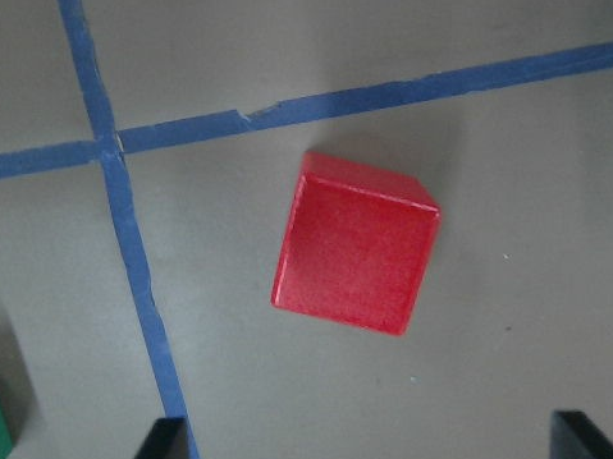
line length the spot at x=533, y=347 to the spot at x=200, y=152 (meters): 0.17
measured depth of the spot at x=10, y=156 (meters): 0.24
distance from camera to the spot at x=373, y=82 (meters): 0.23
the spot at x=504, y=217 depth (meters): 0.25
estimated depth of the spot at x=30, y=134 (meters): 0.24
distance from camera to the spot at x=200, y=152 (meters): 0.24
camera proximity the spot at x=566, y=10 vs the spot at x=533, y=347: spot at x=566, y=10
